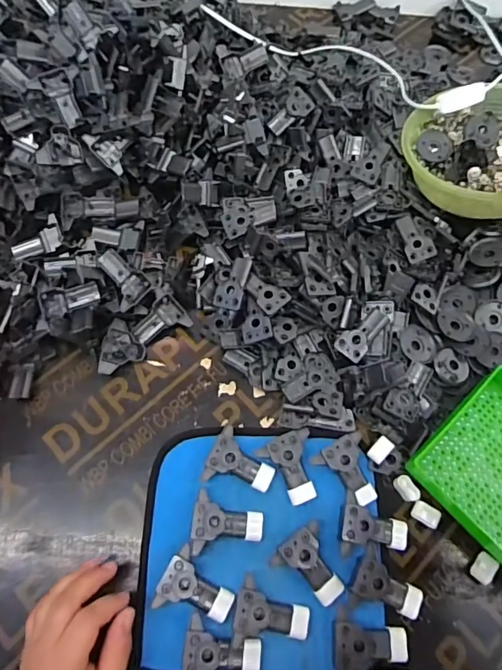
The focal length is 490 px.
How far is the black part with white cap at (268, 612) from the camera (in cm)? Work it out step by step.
Edges: (234, 612), (310, 612)
True size ≈ 6.5 cm
Size in pixels = 310 − 234 = 76 px
Depth = focal length × true size / size in pixels = 490 × 6.5 / 76 = 41.9 cm
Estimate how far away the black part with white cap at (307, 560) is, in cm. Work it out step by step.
Edges: (282, 542), (343, 593)
True size ≈ 7.1 cm
Size in pixels = √((343 − 282)² + (593 − 542)²) = 80 px
Depth = focal length × true size / size in pixels = 490 × 7.1 / 80 = 43.5 cm
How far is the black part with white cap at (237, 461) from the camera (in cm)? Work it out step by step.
Edges: (210, 451), (272, 482)
True size ≈ 6.7 cm
Size in pixels = √((272 − 210)² + (482 − 451)²) = 69 px
Depth = focal length × true size / size in pixels = 490 × 6.7 / 69 = 47.6 cm
